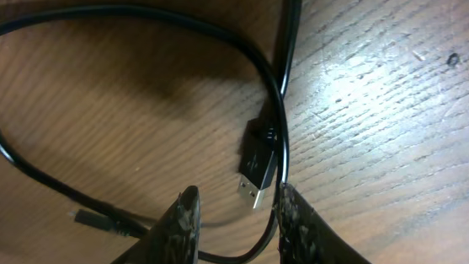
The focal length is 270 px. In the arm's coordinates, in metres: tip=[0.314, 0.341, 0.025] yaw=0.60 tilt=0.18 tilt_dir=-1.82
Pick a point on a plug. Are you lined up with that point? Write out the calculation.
Plug: at (258, 163)
Spot straight below the gripper: (243, 167)
Error right in the picture ≈ 0.006 m
Error up in the picture ≈ 0.005 m
Picture right, in the arm's axes = (cos(yaw), sin(yaw)) = (cos(0.60), sin(0.60)) = (0.825, 0.565)
Picture up, in the arm's axes = (-sin(yaw), cos(yaw)) = (-0.565, 0.825)
Move = error right × picture right + error up × picture up = 0.006 × (0.825, 0.565) + 0.005 × (-0.565, 0.825) = (0.002, 0.008) m
New position = tip + move = (0.314, 0.341) + (0.002, 0.008) = (0.316, 0.349) m
Length of the move = √(0.002² + 0.008²) = 0.008 m
Lined up (within 0.02 m)? 0.008 < 0.02, so yes
